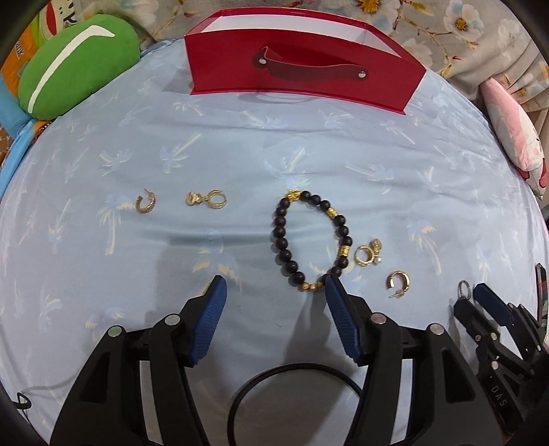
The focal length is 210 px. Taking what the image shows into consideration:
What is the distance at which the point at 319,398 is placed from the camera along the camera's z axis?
0.303ft

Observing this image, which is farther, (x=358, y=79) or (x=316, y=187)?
(x=358, y=79)

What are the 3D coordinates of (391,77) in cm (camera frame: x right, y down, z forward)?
(16.0, -19.9, 20.5)

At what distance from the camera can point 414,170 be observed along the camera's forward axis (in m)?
0.19

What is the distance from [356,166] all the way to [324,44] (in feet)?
0.52

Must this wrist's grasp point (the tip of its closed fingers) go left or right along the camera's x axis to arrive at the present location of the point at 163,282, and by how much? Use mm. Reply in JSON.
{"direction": "left", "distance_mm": 72}

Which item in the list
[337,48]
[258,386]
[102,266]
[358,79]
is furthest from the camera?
[358,79]

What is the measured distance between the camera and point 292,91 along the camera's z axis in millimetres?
244

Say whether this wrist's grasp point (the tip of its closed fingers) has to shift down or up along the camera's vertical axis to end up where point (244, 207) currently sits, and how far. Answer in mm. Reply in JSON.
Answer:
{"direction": "up", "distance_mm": 46}

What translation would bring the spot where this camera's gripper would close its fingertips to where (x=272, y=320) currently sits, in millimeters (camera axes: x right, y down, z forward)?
(-1, 23, -15)

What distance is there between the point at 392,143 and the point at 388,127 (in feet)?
0.12

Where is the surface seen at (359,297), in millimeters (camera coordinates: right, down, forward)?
(41, 36, 92)

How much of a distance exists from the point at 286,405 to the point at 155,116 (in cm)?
30.5

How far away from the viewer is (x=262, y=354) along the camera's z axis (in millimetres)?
106

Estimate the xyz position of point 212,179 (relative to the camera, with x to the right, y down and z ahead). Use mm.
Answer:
(-50, -35, 162)

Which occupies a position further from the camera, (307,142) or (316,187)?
(307,142)

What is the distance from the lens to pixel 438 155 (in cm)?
21.5

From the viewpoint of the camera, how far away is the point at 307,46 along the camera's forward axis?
18.2 cm

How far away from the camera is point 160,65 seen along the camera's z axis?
281 mm

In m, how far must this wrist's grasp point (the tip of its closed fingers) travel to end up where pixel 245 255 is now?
0.02

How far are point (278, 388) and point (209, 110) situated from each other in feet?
0.87

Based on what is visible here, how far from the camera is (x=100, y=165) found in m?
0.17

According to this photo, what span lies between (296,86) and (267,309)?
0.26 m

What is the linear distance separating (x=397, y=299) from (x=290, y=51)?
27.4 centimetres

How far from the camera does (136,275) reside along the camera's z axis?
0.12m

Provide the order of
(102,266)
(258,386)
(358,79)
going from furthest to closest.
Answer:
1. (358,79)
2. (102,266)
3. (258,386)
